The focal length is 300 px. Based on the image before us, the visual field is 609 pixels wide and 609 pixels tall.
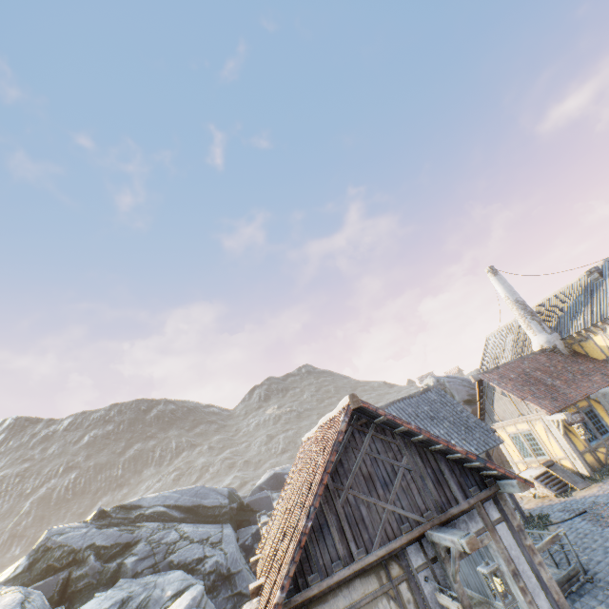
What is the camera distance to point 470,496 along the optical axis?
697cm

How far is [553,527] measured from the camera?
11008 millimetres

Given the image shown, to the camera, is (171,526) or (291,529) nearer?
(291,529)

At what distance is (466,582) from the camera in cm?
929

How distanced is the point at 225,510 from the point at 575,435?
72.8 feet

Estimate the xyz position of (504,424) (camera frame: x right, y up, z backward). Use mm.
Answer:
(11142, -6696, -16938)

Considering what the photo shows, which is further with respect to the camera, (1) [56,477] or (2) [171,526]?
(1) [56,477]

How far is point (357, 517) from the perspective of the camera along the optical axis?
6449 millimetres

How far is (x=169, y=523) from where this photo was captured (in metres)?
20.1

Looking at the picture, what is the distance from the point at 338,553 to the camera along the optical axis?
610 centimetres

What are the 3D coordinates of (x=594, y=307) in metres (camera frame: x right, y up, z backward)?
(16.64, -0.19, -17.48)

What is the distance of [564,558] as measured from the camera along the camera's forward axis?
912 cm

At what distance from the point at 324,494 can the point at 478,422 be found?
393 inches

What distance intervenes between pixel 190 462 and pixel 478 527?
8105cm

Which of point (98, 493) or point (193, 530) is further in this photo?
point (98, 493)

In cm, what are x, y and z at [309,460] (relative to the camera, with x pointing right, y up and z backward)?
(15, -450, -881)

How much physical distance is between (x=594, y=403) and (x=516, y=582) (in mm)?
13491

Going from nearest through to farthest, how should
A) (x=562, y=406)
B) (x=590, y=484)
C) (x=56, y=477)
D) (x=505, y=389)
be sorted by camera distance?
(x=590, y=484) → (x=562, y=406) → (x=505, y=389) → (x=56, y=477)

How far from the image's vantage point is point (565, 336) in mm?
18375

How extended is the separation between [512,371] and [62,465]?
3952 inches

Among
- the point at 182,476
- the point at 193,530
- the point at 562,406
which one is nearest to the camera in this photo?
the point at 562,406

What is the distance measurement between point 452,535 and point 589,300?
1934 cm

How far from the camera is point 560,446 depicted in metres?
14.3
